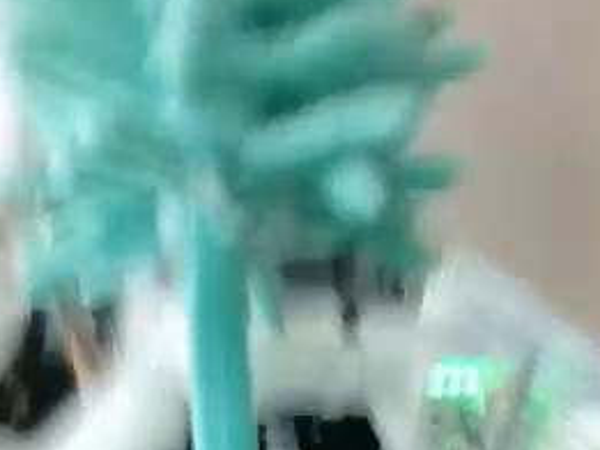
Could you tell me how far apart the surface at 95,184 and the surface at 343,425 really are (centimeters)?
240.7 centimetres

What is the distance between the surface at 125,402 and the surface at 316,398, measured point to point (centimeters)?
22.3 centimetres

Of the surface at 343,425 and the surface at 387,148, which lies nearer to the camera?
the surface at 387,148

